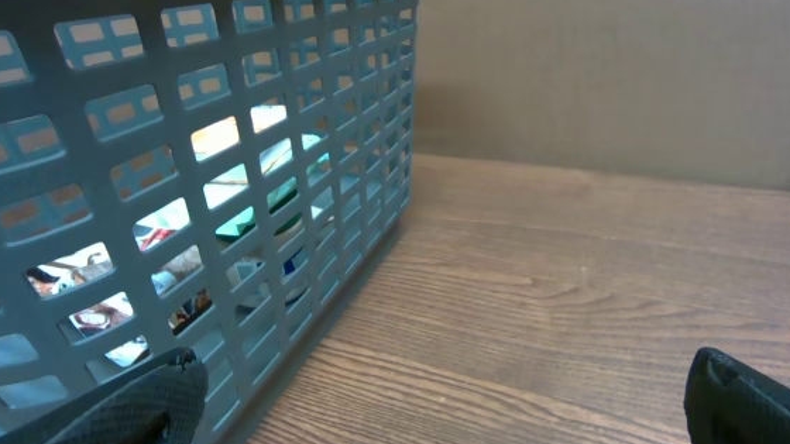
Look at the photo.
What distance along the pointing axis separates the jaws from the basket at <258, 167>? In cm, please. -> 14.4 centimeters
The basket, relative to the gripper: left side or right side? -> left
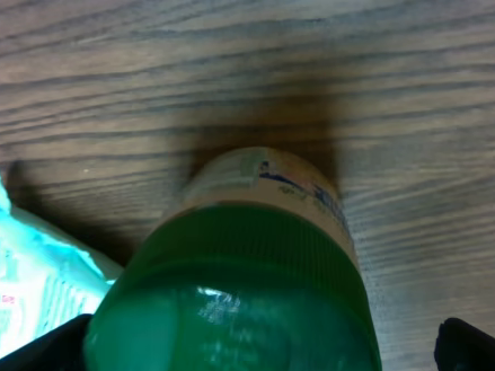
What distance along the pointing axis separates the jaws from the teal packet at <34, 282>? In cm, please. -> 4.7 centimeters
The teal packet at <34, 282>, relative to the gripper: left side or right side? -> left
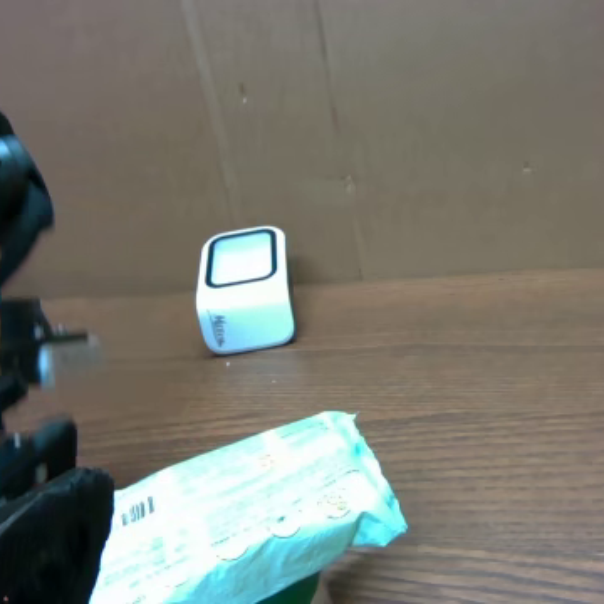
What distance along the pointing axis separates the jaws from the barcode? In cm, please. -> 8.5 centimeters
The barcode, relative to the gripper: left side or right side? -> left
